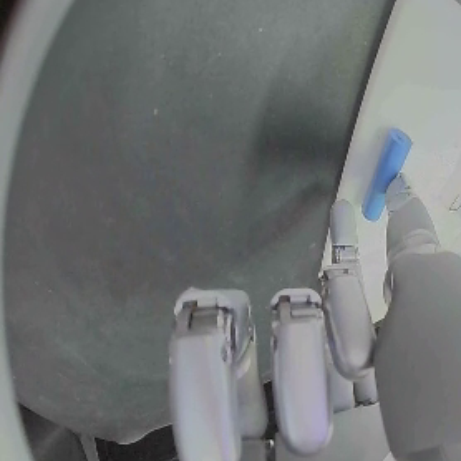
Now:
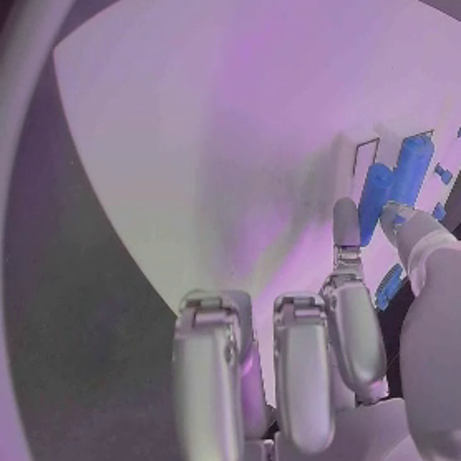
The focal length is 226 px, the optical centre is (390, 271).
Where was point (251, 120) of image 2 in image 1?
[448, 107]
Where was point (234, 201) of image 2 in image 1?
[414, 147]
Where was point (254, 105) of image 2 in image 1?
[453, 100]
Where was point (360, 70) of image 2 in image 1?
out of view
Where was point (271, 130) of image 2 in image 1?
[451, 119]
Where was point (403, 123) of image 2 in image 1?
out of view
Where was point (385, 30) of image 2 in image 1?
out of view
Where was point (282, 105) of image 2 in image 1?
out of view
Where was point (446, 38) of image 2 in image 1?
out of view
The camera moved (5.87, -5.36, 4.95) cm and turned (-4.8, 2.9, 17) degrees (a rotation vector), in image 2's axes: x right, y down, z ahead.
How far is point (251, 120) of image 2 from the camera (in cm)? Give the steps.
Match in image 1: (448, 107)
Lens distortion: too large to triangulate
Depth ≈ 7.3 cm
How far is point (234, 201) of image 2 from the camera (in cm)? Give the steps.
Match in image 1: (414, 147)
Lens distortion: too large to triangulate
Depth ≈ 8.7 cm
